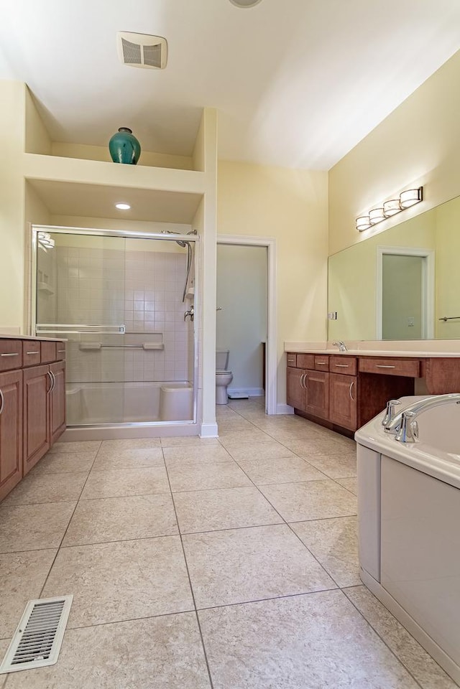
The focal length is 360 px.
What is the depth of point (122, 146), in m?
3.045
